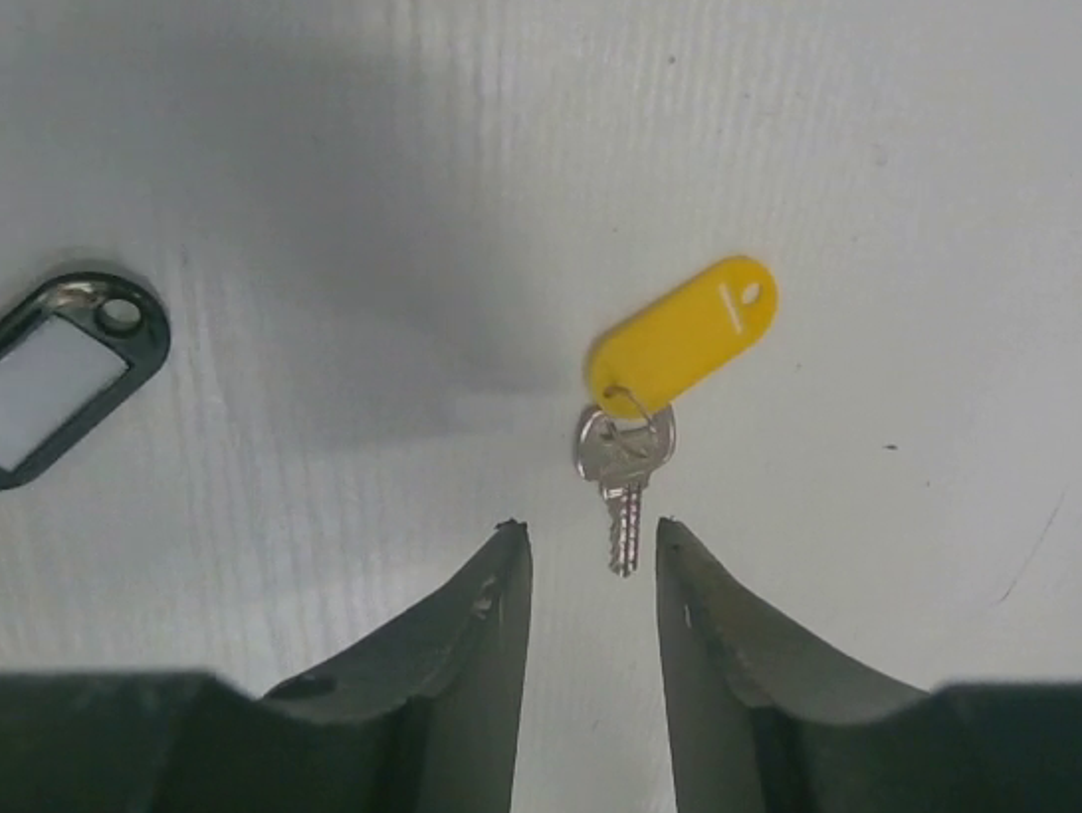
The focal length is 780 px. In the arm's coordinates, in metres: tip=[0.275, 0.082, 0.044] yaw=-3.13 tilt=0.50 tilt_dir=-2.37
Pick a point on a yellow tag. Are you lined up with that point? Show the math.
Yellow tag: at (678, 332)
Spot straight below the gripper: (538, 449)
Gap right in the image ≈ 0.032 m
Gap up in the image ≈ 0.025 m
Image right, in the arm's axes = (cos(yaw), sin(yaw)) = (cos(-3.13), sin(-3.13)) = (-1.000, -0.012)
Image up, in the arm's axes = (-sin(yaw), cos(yaw)) = (0.012, -1.000)
Move = gap right * image right + gap up * image up = 0.032 * (-1.000, -0.012) + 0.025 * (0.012, -1.000) = (-0.032, -0.025) m
Target = tip + move = (0.275, 0.082) + (-0.032, -0.025) = (0.243, 0.057) m
Distance to move = sqrt((-0.032)^2 + (-0.025)^2) = 0.041 m
Lined up (within 0.02 m)? 0.041 >= 0.02, so no
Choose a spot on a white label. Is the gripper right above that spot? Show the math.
White label: at (50, 375)
Spot straight below the gripper: (538, 449)
Gap right in the image ≈ -0.087 m
Gap up in the image ≈ 0.035 m
Image right, in the arm's axes = (cos(yaw), sin(yaw)) = (cos(-3.13), sin(-3.13)) = (-1.000, -0.012)
Image up, in the arm's axes = (-sin(yaw), cos(yaw)) = (0.012, -1.000)
Move = gap right * image right + gap up * image up = -0.087 * (-1.000, -0.012) + 0.035 * (0.012, -1.000) = (0.087, -0.034) m
Target = tip + move = (0.275, 0.082) + (0.087, -0.034) = (0.362, 0.048) m
Distance to move = sqrt(0.087^2 + (-0.034)^2) = 0.093 m
Lined up (within 0.02 m)? 0.093 >= 0.02, so no
